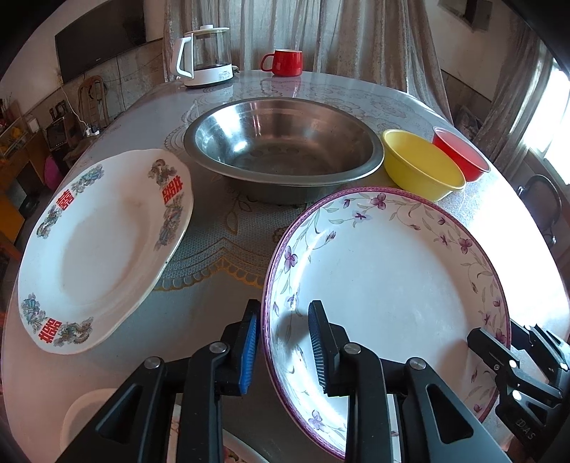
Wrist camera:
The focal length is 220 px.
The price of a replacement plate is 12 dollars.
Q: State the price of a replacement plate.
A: 12 dollars
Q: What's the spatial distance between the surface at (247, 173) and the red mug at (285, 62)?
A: 56.4 centimetres.
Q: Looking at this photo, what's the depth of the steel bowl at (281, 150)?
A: 20.8 centimetres.
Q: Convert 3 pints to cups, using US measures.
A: 6 cups
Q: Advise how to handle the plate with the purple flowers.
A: Grip the rim gently and keep it steady.
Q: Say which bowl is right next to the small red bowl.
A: The yellow bowl is right next to the small red bowl.
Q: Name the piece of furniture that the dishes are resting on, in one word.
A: Table
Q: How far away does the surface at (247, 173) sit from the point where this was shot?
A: 12.2 centimetres.
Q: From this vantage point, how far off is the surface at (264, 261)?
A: 14.8 centimetres.
